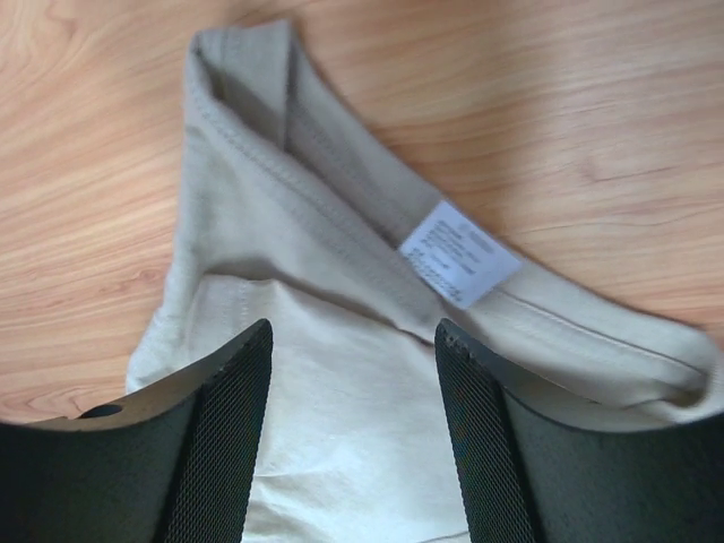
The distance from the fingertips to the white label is 4.3 centimeters.
